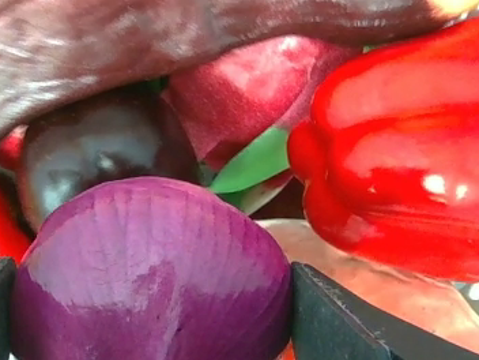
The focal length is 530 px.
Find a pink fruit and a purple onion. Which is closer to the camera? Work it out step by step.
Pink fruit: at (260, 86), depth ≈ 18.2 cm
Purple onion: at (151, 329), depth ≈ 10.8 cm
Comparison: 10.8 < 18.2
Answer: purple onion
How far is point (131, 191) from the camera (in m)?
0.128
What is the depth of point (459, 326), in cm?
15.8
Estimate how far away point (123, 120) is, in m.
0.168
